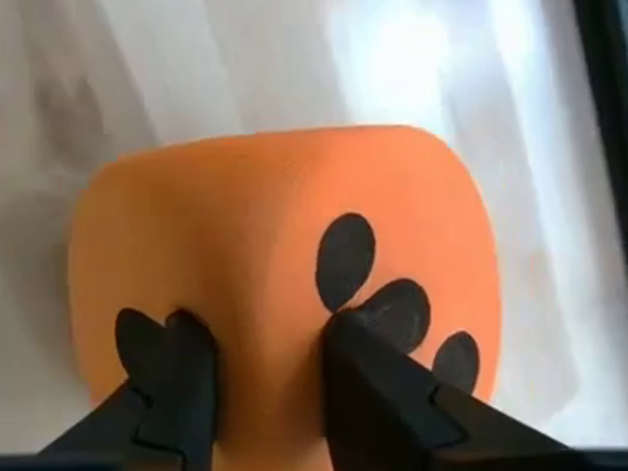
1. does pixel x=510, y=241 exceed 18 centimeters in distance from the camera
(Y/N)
Y
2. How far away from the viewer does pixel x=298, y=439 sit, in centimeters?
about 9.6 centimeters
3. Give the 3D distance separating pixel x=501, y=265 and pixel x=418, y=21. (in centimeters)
about 10.9 centimeters
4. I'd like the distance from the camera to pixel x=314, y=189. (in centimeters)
about 10.0 centimeters
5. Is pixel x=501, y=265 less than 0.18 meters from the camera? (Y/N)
N
